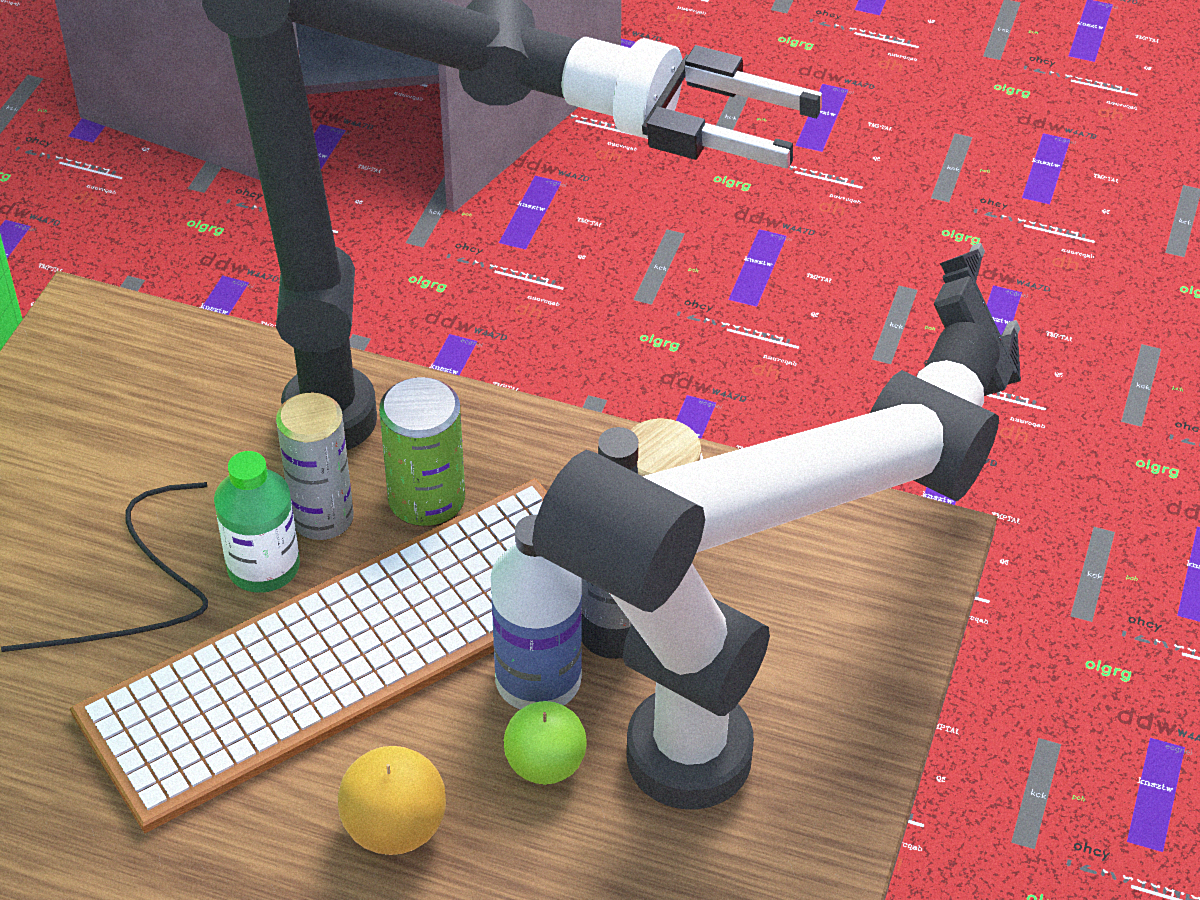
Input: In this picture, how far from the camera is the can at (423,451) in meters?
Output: About 1.86 m from the camera.
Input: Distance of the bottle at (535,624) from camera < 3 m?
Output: yep
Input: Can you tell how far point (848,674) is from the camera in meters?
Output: The camera is 1.84 m from point (848,674).
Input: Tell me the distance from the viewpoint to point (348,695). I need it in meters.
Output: The camera is 1.80 m from point (348,695).
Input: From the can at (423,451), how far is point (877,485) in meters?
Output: Best guess: 0.40 m.
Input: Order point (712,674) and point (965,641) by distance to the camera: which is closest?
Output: Point (712,674).
